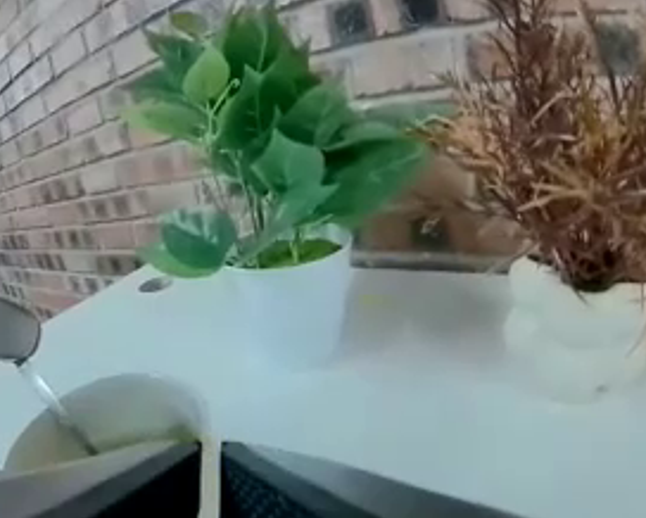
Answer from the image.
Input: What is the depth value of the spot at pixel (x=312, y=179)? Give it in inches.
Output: 9.2 in
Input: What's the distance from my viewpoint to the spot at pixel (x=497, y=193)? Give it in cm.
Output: 21.0 cm
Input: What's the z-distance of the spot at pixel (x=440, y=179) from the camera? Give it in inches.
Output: 15.4 in
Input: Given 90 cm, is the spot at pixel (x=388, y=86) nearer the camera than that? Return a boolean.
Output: True
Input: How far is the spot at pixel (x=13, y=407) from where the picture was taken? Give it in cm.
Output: 23.4 cm
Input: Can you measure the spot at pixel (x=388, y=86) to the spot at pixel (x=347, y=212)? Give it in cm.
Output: 17.2 cm
